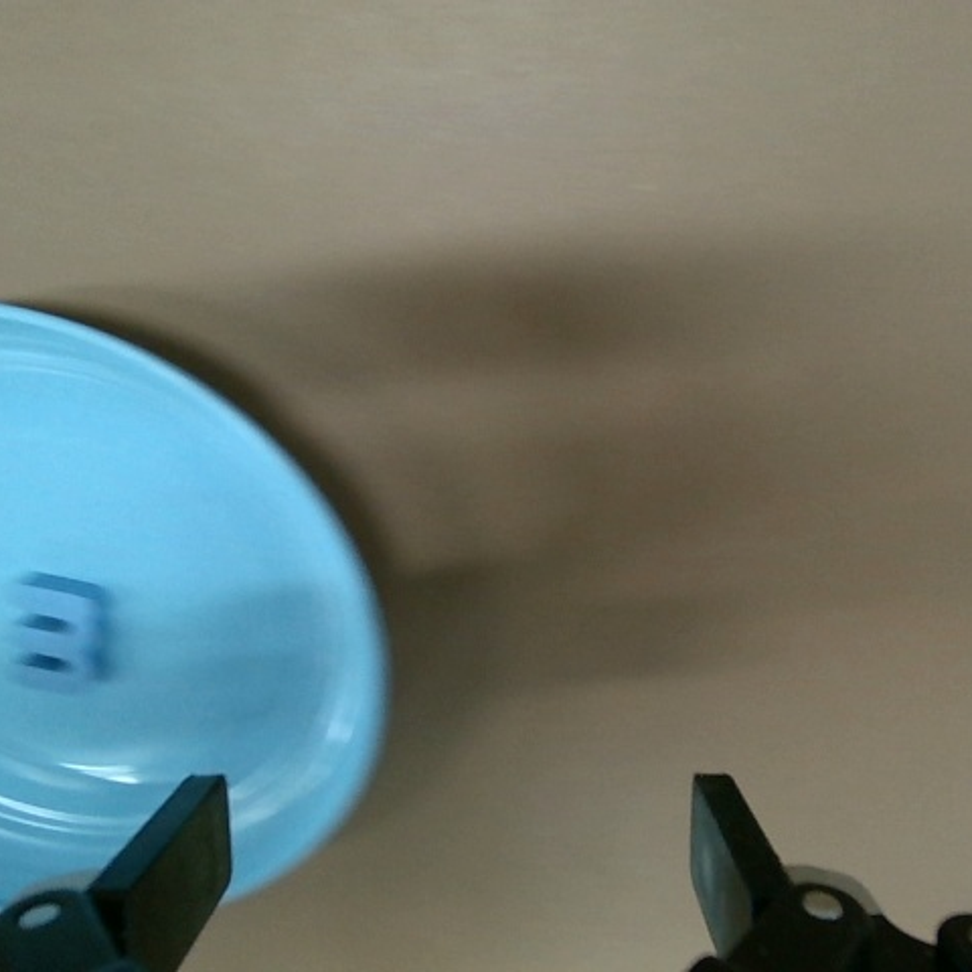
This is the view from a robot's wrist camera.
Operator: Gripper vs the blue plate near 116,602 in the camera picture: move up or move down to point straight at it?
Robot: up
Operator: What is the lateral distance, with direction, from the gripper tips to the blue plate near 116,602 (cm)? Just the number. Use signs: + is right.
Robot: -10.8
Operator: Compute the distance along the gripper's forward axis from the finger tips to the blue plate near 116,602. I need it in cm. Just the number.
Robot: 7.0
